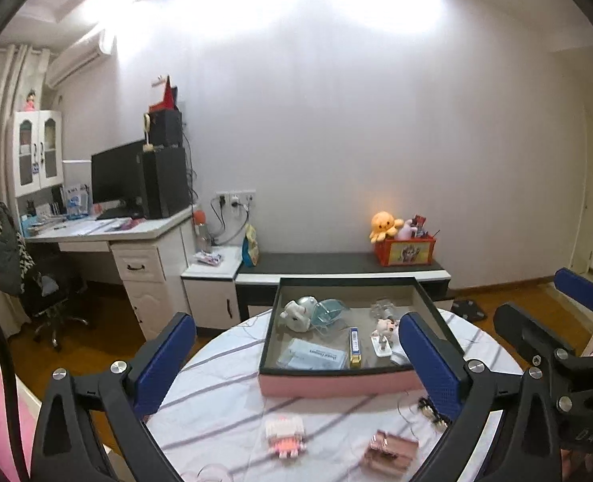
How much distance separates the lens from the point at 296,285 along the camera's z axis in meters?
0.472

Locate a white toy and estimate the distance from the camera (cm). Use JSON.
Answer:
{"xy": [298, 310], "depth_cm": 38.6}

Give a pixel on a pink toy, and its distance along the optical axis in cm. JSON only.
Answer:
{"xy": [285, 439], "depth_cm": 20.1}

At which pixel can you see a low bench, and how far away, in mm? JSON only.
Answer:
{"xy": [341, 265], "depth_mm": 1330}

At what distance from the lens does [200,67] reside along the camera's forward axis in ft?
3.748

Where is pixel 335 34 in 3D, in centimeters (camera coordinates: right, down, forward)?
(23.3, -122.2, 106.5)

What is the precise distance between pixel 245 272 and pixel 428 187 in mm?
1202

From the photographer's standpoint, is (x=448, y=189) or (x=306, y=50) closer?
(x=306, y=50)

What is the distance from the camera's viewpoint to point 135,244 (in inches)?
37.21

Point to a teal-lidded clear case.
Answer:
[331, 308]

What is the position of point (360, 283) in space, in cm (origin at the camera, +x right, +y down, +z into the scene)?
(12.5, 8.3, 46.7)

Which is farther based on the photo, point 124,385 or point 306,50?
point 306,50

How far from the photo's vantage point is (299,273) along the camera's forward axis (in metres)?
1.259

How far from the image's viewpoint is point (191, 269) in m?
1.222

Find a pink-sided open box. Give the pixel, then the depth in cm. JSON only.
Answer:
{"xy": [336, 385], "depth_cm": 26.2}

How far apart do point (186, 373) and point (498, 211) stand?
79.59 inches

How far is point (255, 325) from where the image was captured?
420 millimetres

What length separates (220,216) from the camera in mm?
1438

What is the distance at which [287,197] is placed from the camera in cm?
140.5

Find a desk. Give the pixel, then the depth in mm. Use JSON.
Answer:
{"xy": [112, 236], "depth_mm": 941}

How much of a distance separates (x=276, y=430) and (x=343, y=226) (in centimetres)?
131.3

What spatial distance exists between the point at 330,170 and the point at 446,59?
1170mm

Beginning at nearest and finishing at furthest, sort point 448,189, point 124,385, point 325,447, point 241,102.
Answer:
1. point 124,385
2. point 325,447
3. point 241,102
4. point 448,189
